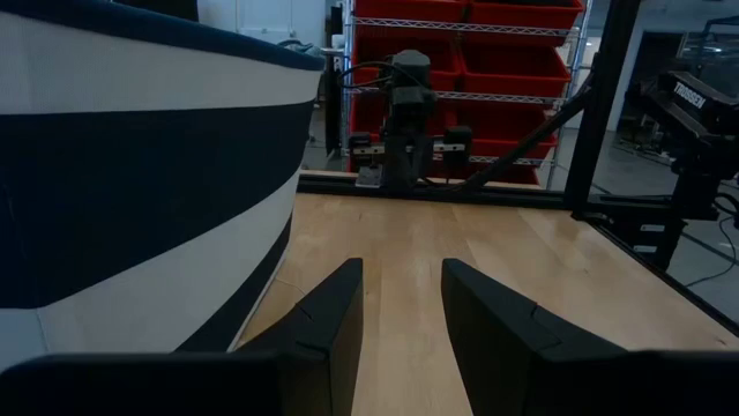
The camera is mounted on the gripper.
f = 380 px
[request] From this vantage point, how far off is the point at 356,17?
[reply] 1.886 metres.
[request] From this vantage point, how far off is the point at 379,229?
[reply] 0.609 metres.
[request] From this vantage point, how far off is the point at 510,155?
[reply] 0.749 metres.
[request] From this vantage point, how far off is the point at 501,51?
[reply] 2.033 metres.
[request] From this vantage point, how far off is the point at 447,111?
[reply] 2.058 metres.
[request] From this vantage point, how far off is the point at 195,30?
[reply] 0.166 metres.
